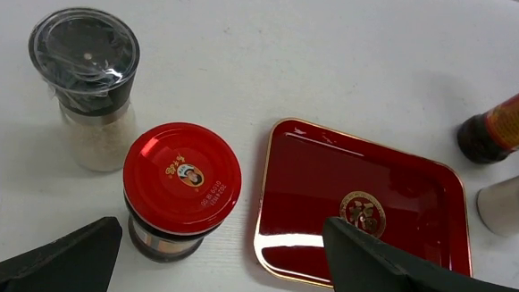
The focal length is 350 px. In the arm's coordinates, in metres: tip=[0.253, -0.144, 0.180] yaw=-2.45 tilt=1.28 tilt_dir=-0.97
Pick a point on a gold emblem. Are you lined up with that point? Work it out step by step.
Gold emblem: at (361, 209)
Spot straight below the gripper: (170, 278)
Gap right in the picture ≈ 0.197 m
Gap up in the picture ≈ 0.077 m
Picture right, in the arm's axes = (cos(yaw), sin(yaw)) = (cos(-2.45), sin(-2.45)) = (-0.770, -0.638)
Picture up, in the arm's axes = (-sin(yaw), cos(yaw)) = (0.638, -0.770)
Move = gap right × picture right + gap up × picture up = 0.197 × (-0.770, -0.638) + 0.077 × (0.638, -0.770) = (-0.103, -0.185) m
New position = tip + move = (0.253, -0.144) + (-0.103, -0.185) = (0.150, -0.329) m
Length of the move = √((-0.103)² + (-0.185)²) = 0.212 m
Lined up (within 0.02 m)? 0.212 ≥ 0.02, so no
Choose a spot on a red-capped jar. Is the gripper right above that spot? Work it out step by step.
Red-capped jar: at (180, 173)
Spot straight below the gripper: (170, 278)
Gap right in the picture ≈ -0.014 m (measured in the arm's xy plane; from this camera angle, the point appears right of the landing spot)
Gap up in the picture ≈ 0.038 m
Picture right, in the arm's axes = (cos(yaw), sin(yaw)) = (cos(-2.45), sin(-2.45)) = (-0.770, -0.638)
Picture up, in the arm's axes = (-sin(yaw), cos(yaw)) = (0.638, -0.770)
Move = gap right × picture right + gap up × picture up = -0.014 × (-0.770, -0.638) + 0.038 × (0.638, -0.770) = (0.035, -0.020) m
New position = tip + move = (0.253, -0.144) + (0.035, -0.020) = (0.288, -0.164) m
Length of the move = √(0.035² + (-0.020)²) = 0.040 m
Lined up (within 0.02 m)? 0.040 ≥ 0.02, so no
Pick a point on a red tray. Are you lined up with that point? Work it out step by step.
Red tray: at (403, 197)
Spot straight below the gripper: (170, 278)
Gap right in the picture ≈ 0.253 m
Gap up in the picture ≈ 0.096 m
Picture right, in the arm's axes = (cos(yaw), sin(yaw)) = (cos(-2.45), sin(-2.45)) = (-0.770, -0.638)
Picture up, in the arm's axes = (-sin(yaw), cos(yaw)) = (0.638, -0.770)
Move = gap right × picture right + gap up × picture up = 0.253 × (-0.770, -0.638) + 0.096 × (0.638, -0.770) = (-0.134, -0.235) m
New position = tip + move = (0.253, -0.144) + (-0.134, -0.235) = (0.119, -0.379) m
Length of the move = √((-0.134)² + (-0.235)²) = 0.271 m
Lined up (within 0.02 m)? 0.271 ≥ 0.02, so no
